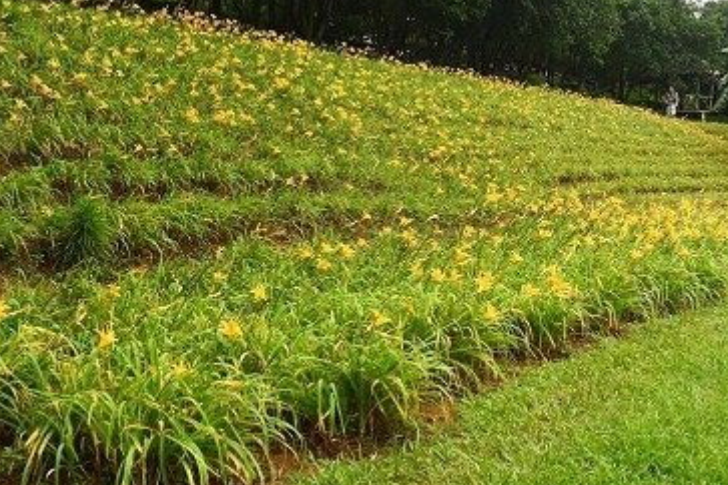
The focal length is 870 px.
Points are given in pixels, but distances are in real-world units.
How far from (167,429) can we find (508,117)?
10.7 metres

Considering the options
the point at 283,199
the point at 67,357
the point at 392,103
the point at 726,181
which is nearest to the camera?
the point at 67,357

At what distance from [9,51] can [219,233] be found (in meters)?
3.02

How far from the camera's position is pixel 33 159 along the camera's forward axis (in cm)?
610

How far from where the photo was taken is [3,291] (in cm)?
461

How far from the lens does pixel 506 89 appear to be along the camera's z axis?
15.9m

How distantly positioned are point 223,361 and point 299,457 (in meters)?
0.52

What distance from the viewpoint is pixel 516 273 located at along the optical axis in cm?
547

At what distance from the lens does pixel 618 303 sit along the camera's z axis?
528 cm

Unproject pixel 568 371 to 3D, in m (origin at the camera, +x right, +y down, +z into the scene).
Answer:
(0.99, 0.62, 4.25)

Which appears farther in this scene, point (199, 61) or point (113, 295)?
point (199, 61)

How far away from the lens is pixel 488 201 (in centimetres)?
804

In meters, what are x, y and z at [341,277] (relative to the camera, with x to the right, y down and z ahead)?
(-0.13, 0.21, 5.17)

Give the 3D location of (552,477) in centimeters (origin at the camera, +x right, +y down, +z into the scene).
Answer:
(64, 80, 300)

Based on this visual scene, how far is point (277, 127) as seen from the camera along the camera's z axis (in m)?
8.21

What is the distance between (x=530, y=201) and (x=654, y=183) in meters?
3.72

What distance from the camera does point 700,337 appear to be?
16.1 feet

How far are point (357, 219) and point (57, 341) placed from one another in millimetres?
3470

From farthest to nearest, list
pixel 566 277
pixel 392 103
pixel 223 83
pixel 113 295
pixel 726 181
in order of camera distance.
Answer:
pixel 726 181 > pixel 392 103 > pixel 223 83 > pixel 566 277 > pixel 113 295

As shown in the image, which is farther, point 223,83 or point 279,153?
point 223,83

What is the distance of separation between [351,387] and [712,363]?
2006mm

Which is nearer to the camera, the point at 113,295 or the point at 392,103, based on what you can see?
the point at 113,295

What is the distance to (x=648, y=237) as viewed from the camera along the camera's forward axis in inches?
261
